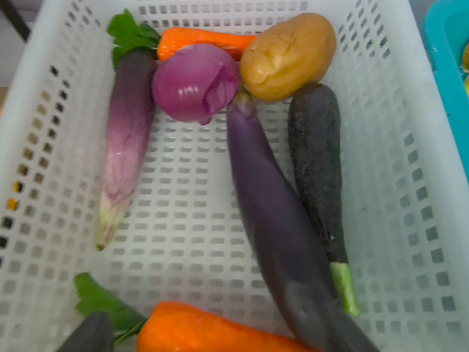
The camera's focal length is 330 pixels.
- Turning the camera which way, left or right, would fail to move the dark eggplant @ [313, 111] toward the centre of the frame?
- Left
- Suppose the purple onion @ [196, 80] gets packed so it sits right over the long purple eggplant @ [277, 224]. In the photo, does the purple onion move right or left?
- Right
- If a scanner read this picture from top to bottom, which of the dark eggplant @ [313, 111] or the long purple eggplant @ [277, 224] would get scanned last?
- The long purple eggplant
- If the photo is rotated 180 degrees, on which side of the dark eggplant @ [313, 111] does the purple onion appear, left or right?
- Right
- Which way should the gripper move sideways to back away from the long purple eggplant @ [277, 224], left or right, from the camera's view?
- Left
